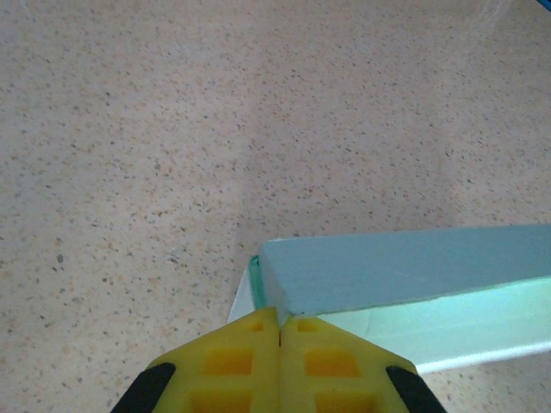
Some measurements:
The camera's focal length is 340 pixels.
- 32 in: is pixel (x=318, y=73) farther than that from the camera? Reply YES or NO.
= NO
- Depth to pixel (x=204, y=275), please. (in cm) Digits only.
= 20.5
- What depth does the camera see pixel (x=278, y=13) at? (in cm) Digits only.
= 38.2
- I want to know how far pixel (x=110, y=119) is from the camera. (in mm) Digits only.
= 256
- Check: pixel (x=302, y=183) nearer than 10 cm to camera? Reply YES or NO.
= NO
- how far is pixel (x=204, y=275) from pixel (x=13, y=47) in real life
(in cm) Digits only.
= 25.6
